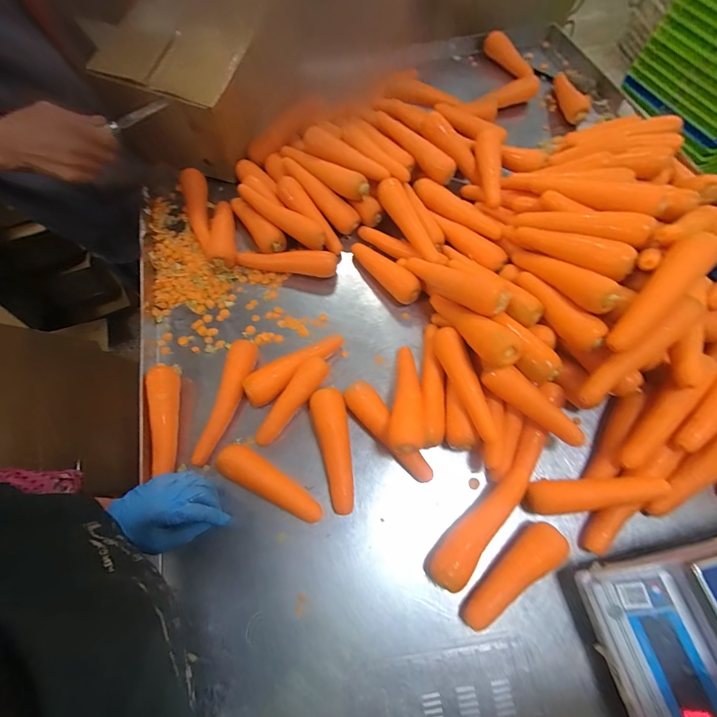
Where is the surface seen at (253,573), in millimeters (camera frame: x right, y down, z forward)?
(-139, 285, 443)

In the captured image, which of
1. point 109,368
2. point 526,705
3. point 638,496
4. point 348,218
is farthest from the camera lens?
point 109,368

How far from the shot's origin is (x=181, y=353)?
1.888ft

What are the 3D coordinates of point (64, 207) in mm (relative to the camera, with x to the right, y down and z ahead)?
(-559, -286, 636)

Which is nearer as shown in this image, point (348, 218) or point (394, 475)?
point (394, 475)

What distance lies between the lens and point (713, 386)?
45.8cm

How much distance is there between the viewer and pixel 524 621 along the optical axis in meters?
0.423

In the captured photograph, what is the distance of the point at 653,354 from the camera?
0.435m

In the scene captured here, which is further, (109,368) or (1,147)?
(109,368)

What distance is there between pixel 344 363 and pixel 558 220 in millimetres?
417

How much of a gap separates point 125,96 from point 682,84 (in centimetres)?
223.9

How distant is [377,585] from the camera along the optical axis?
0.443 meters

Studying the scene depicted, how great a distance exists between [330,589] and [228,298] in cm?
48.8

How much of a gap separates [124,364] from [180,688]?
101.7 centimetres

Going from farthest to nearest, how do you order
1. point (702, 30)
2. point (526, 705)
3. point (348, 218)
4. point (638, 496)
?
point (702, 30) > point (348, 218) > point (638, 496) > point (526, 705)

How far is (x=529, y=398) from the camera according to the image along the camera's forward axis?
463 millimetres

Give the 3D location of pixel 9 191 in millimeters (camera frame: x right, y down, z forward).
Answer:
(-600, -287, 574)

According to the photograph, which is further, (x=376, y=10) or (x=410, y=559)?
(x=376, y=10)

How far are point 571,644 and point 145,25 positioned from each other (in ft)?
3.560

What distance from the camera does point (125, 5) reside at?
0.487 metres

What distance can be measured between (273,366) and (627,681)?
57.2cm

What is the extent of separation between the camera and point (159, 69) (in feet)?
1.864

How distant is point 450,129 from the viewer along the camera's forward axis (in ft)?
2.178
